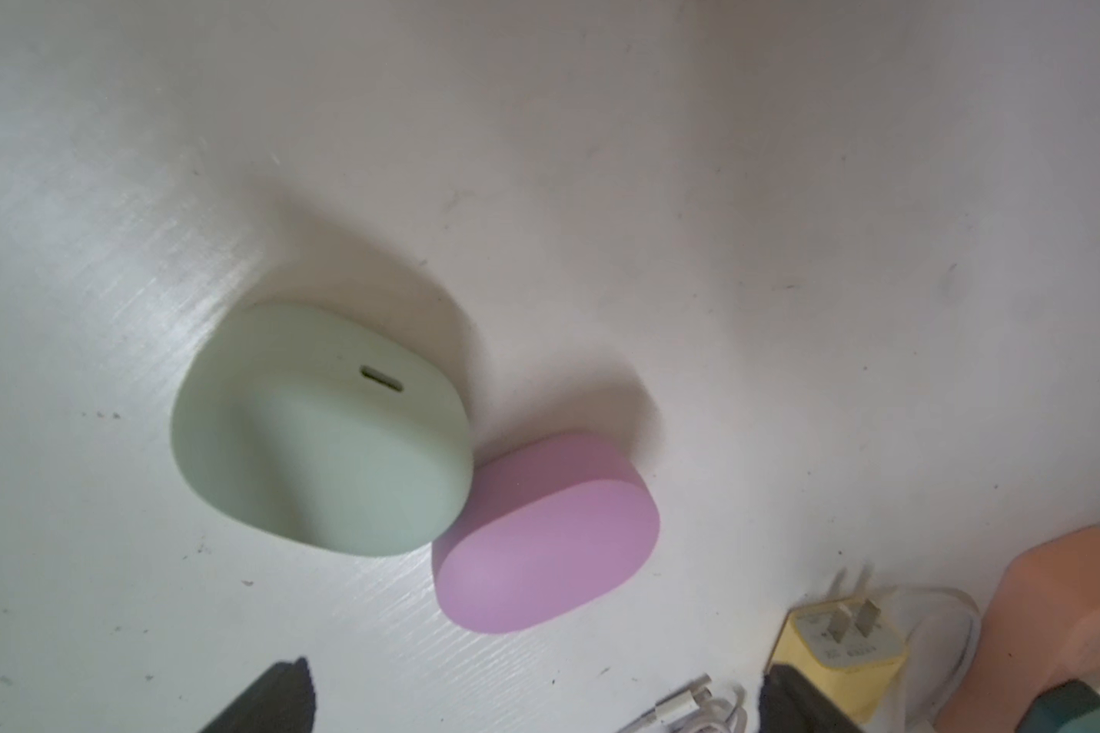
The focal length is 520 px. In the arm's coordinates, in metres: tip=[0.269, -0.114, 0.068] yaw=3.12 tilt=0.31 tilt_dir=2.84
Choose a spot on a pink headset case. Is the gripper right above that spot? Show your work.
Pink headset case: at (554, 533)
Where the gripper would land: (493, 550)
Error right in the image ≈ 0.015 m
Error up in the image ≈ 0.001 m
Image right, in the arm's axes = (cos(yaw), sin(yaw)) = (cos(3.12), sin(3.12)) = (-1.000, 0.022)
Image up, in the arm's axes = (-sin(yaw), cos(yaw)) = (-0.022, -1.000)
Move = error right × image right + error up × image up = 0.015 × (-1.000, 0.022) + 0.001 × (-0.022, -1.000) = (-0.015, -0.001) m
Goal = tip + move = (0.269, -0.114) + (-0.015, -0.001) = (0.254, -0.115) m
Distance to move = √((-0.015)² + (-0.001)²) = 0.015 m
Lined up (within 0.02 m)? 0.015 < 0.02, so yes
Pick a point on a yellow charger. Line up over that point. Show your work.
Yellow charger: at (841, 645)
Where the gripper would land: (493, 550)
Error right in the image ≈ 0.134 m
Error up in the image ≈ -0.089 m
Image right, in the arm's axes = (cos(yaw), sin(yaw)) = (cos(3.12), sin(3.12)) = (-1.000, 0.022)
Image up, in the arm's axes = (-sin(yaw), cos(yaw)) = (-0.022, -1.000)
Move = error right × image right + error up × image up = 0.134 × (-1.000, 0.022) + (-0.089) × (-0.022, -1.000) = (-0.132, 0.092) m
Goal = tip + move = (0.269, -0.114) + (-0.132, 0.092) = (0.137, -0.022) m
Distance to move = √((-0.132)² + 0.092²) = 0.161 m
Lined up before moving (within 0.02 m)? 0.161 ≥ 0.02, so no
